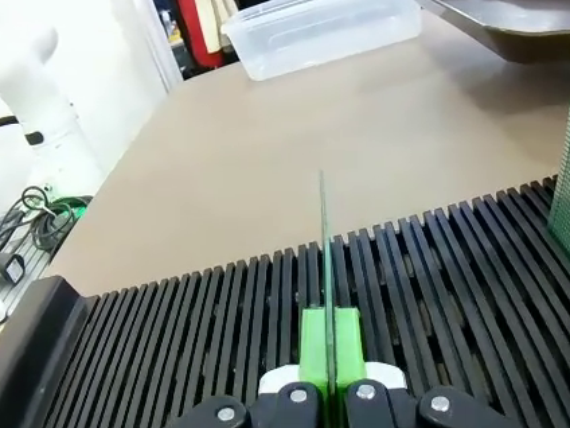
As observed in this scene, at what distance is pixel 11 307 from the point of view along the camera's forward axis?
675 millimetres

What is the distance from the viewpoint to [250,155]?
509 mm

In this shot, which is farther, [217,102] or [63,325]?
[217,102]

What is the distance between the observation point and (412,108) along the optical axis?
481mm

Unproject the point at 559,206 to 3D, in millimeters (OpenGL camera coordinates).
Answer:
(142, 3, -223)

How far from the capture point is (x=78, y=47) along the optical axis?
1824 millimetres

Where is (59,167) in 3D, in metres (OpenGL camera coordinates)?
(-0.442, 0.088, -0.879)

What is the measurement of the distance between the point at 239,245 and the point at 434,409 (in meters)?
0.265

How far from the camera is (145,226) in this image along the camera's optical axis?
43.9cm

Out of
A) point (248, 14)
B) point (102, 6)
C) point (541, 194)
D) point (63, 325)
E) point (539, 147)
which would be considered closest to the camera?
point (541, 194)

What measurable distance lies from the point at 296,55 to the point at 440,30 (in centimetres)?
24.4

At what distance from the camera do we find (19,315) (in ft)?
0.923

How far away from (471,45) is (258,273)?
0.508 metres

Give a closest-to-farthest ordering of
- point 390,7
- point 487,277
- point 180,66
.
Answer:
1. point 487,277
2. point 390,7
3. point 180,66

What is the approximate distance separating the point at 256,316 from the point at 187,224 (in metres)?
0.183

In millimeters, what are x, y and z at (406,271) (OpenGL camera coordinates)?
(65, -31, -253)

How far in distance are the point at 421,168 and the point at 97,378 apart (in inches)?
10.91

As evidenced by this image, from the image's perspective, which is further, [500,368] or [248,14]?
[248,14]

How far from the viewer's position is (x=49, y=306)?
0.288 m

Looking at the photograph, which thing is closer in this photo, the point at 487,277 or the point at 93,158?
the point at 487,277

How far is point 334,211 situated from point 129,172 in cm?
33.7

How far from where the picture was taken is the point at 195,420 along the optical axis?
4.25 inches

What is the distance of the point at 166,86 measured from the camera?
2.097 meters
